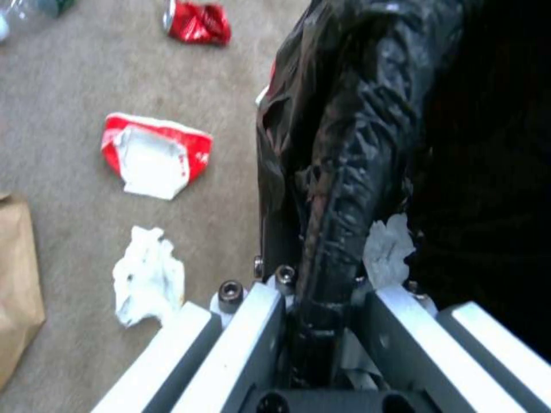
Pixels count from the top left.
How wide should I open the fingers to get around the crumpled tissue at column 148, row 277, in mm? 90 millimeters.
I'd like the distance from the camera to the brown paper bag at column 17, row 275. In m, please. 0.311 meters.
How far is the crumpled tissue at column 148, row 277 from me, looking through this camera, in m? 0.370 meters.
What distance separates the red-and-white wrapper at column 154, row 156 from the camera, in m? 0.411 meters.
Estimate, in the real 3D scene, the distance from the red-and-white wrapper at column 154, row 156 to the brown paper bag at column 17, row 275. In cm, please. 18.7 centimeters.
